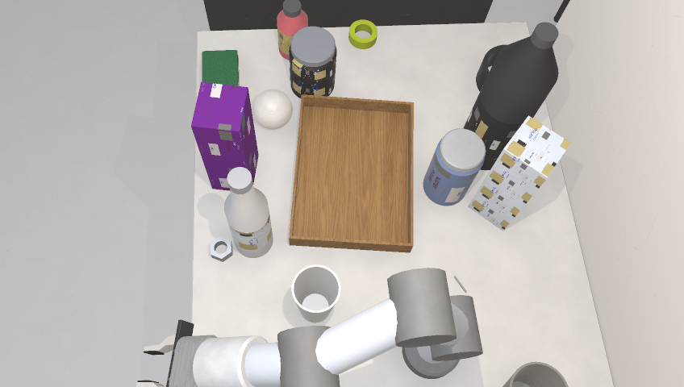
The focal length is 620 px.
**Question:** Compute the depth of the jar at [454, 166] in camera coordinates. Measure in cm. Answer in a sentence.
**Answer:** The range from the camera to the jar at [454, 166] is 89.7 centimeters.

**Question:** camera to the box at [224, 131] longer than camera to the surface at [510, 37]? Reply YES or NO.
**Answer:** NO

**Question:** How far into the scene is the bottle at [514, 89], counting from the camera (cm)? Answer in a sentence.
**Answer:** The depth at the bottle at [514, 89] is 84.0 centimeters.

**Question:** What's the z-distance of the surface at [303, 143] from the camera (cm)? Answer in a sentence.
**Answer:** Measured from the camera, the surface at [303, 143] is 105.2 centimeters away.

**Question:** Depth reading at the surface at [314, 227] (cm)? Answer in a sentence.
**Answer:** From the viewpoint of this photo, the surface at [314, 227] is 99.3 centimeters away.

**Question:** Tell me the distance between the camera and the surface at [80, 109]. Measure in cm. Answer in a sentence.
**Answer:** The image puts the surface at [80, 109] at a depth of 201.0 centimeters.

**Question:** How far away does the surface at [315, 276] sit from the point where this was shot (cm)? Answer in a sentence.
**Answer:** As far as I can tell, the surface at [315, 276] is 88.8 centimeters from the camera.

